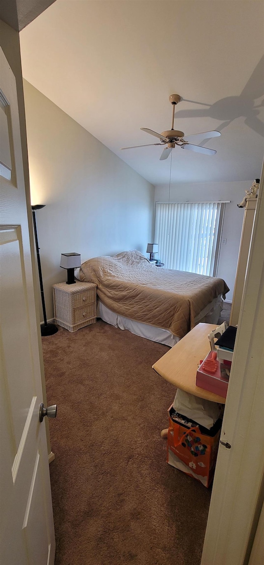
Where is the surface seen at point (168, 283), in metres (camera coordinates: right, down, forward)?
(0.51, 0.01, 3.38)

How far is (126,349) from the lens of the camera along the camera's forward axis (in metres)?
2.84

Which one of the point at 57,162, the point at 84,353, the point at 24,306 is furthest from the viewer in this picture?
the point at 57,162

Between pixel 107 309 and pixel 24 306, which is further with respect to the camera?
pixel 107 309

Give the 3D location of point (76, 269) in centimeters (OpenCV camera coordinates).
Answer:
(-87, -20, 375)

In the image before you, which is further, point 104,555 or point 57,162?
point 57,162

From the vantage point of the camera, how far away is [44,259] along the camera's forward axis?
3.30 metres

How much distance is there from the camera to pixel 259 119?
250cm

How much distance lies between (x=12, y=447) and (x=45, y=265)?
3011 millimetres

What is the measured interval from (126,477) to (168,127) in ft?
11.6

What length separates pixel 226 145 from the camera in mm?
3119

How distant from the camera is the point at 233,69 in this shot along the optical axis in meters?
2.00

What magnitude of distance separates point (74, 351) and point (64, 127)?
2950mm

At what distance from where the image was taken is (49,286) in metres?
3.43

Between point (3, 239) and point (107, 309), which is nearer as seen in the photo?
point (3, 239)

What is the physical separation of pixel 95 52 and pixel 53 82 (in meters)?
0.74

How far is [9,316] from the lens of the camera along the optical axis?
543mm

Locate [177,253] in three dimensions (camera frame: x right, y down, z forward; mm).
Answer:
(996, -635, 5238)

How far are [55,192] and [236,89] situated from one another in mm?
2345

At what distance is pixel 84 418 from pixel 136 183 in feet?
14.0

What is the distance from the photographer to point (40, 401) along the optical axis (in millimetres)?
851

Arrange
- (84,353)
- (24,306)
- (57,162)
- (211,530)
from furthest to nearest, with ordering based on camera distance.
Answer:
(57,162) > (84,353) > (211,530) > (24,306)

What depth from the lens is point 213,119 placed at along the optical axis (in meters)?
2.67
